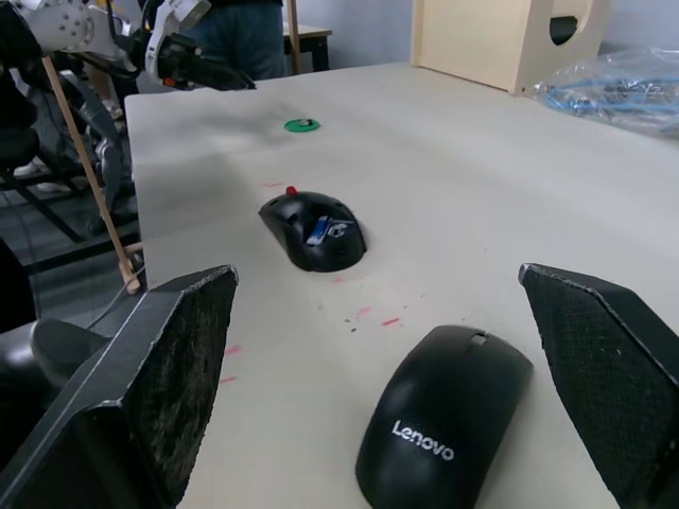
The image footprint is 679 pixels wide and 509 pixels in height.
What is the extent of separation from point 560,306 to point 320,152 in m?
0.435

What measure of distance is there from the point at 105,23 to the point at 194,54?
0.095 meters

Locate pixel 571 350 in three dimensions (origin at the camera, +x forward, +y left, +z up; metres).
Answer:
(0.082, -0.046, -0.020)

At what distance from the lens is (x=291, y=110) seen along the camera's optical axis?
0.658 m

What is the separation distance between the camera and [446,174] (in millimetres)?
430

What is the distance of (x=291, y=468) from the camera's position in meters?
0.181

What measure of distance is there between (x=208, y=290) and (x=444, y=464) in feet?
0.409

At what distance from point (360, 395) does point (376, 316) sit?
59 millimetres

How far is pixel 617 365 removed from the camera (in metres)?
0.068

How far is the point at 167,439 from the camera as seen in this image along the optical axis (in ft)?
0.211

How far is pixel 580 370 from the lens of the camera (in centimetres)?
7.8

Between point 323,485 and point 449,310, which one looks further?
point 449,310

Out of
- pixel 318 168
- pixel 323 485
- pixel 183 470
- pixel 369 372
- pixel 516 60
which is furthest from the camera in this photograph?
pixel 516 60

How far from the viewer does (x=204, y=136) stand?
1.824 feet

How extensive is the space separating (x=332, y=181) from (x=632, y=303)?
36.6 centimetres

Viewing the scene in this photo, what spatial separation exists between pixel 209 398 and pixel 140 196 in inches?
15.04

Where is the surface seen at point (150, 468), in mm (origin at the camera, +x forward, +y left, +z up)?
(60, 28, -32)

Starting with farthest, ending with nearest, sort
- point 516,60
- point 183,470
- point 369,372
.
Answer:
point 516,60 > point 369,372 > point 183,470

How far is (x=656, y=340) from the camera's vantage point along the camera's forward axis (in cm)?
6.4

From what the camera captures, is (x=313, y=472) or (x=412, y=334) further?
(x=412, y=334)

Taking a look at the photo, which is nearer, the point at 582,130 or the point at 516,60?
the point at 582,130

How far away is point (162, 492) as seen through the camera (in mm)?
63

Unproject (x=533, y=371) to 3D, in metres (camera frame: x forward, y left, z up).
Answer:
(0.219, -0.102, -0.064)
